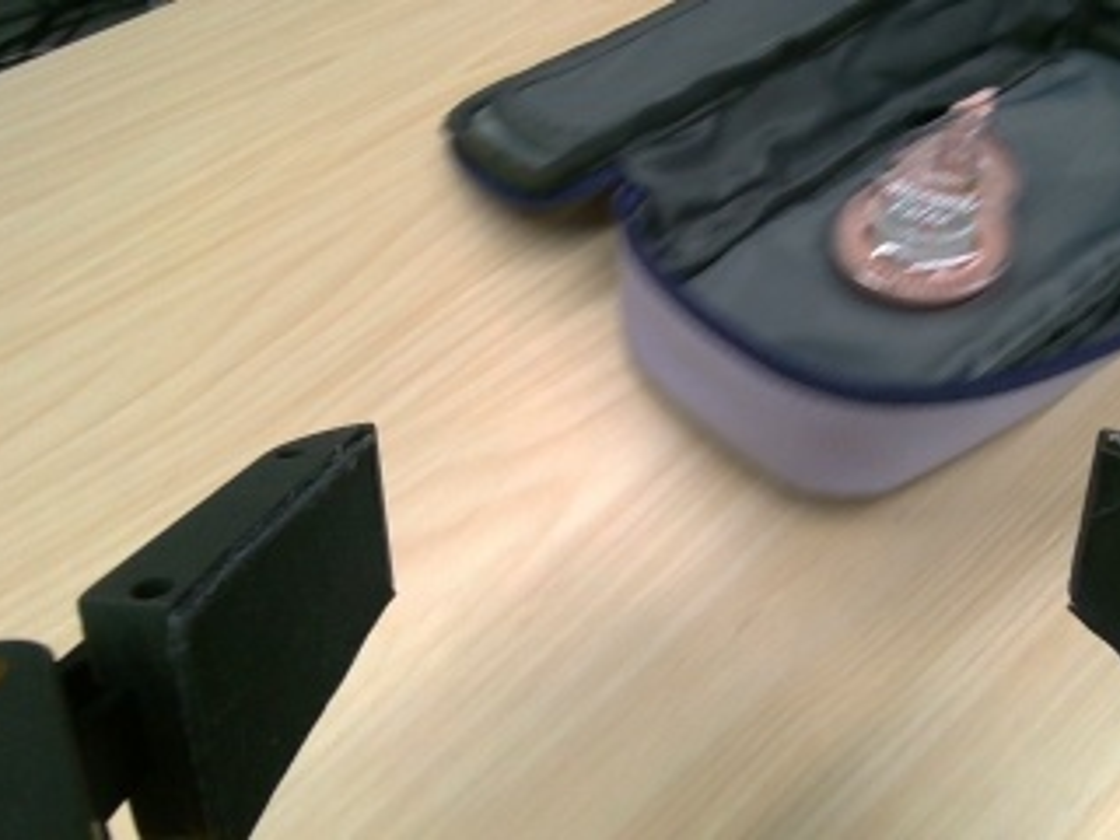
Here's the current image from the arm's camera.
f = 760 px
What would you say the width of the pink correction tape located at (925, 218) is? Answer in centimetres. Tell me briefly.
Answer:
Edge to edge, the pink correction tape located at (925, 218) spans 4.8 centimetres.
